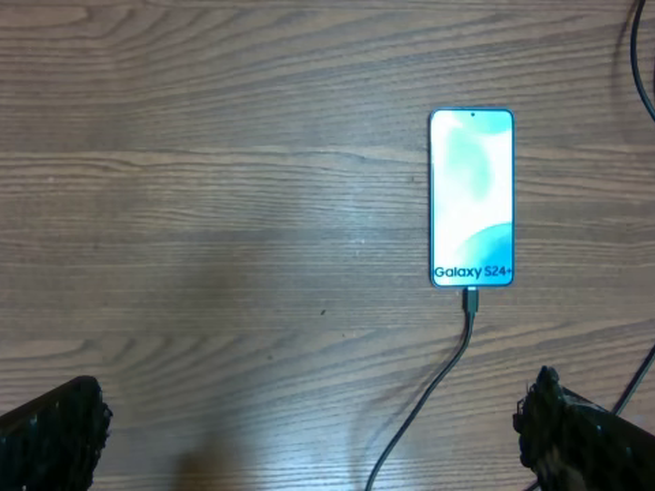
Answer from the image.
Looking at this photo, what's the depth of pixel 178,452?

About 15.3 in.

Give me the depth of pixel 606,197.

About 16.3 in.

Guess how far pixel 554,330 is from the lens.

About 16.3 in.

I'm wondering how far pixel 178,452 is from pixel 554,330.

About 14.2 in.

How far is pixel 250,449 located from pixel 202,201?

About 8.8 in.

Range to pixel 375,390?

About 15.8 in.

